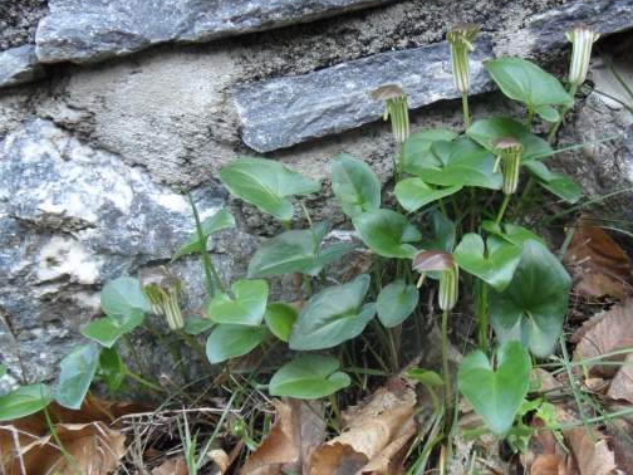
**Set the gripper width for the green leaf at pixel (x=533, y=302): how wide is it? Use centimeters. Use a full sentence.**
The breadth of the green leaf at pixel (x=533, y=302) is about 4.8 centimetres.

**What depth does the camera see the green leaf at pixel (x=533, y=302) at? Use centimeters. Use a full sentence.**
The distance from the camera to the green leaf at pixel (x=533, y=302) is 64.5 centimetres.

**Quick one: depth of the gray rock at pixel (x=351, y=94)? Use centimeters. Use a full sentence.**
The image puts the gray rock at pixel (x=351, y=94) at a depth of 70.8 centimetres.

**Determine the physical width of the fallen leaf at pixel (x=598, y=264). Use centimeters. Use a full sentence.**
The width across the fallen leaf at pixel (x=598, y=264) works out to 4.0 centimetres.

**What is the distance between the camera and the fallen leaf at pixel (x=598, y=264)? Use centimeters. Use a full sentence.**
By my estimate, the fallen leaf at pixel (x=598, y=264) is 75.0 centimetres from the camera.

